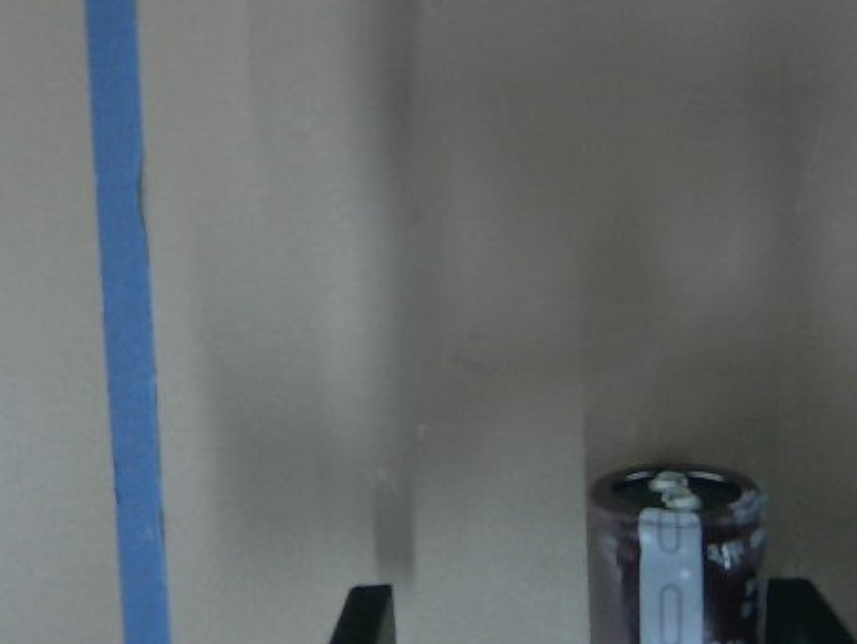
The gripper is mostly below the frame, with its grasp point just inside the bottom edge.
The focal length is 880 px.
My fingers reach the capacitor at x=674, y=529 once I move 1.4cm right, 2.5cm up and 1.9cm back.
